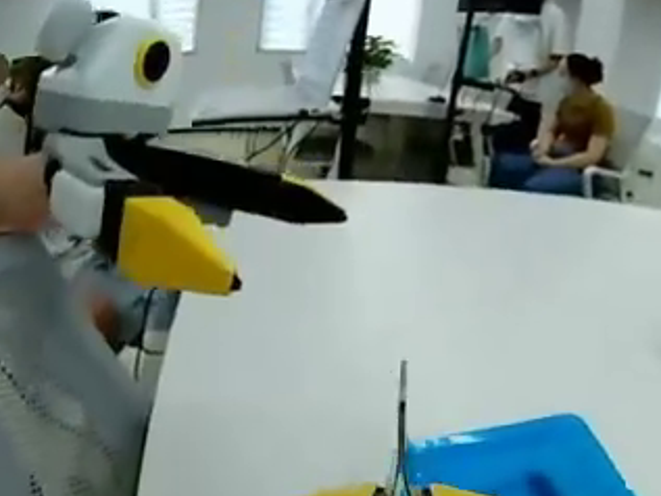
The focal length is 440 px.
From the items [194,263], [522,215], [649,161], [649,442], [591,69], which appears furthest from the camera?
[649,161]

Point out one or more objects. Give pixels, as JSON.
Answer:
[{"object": "tweezers", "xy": [403, 438]}]

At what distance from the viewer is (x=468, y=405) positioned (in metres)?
0.30

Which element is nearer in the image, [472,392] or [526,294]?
[472,392]

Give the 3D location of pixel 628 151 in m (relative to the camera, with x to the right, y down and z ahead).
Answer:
(1.458, -0.513, 1.794)

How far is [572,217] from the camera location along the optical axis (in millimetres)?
710

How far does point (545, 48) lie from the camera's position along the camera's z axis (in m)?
1.98

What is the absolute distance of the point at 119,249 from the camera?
14.7 centimetres

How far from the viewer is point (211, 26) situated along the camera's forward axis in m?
3.68

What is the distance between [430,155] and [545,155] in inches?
33.53

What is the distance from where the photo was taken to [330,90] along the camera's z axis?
74.8 cm

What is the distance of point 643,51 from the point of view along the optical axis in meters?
2.70

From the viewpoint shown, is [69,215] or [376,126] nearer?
[69,215]

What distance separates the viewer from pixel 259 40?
12.419 ft

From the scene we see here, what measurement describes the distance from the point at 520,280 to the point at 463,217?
19.0cm

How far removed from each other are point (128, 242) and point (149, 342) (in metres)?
0.65

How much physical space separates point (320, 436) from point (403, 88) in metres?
2.75

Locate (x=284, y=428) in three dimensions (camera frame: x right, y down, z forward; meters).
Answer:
(-0.034, 0.121, 0.281)
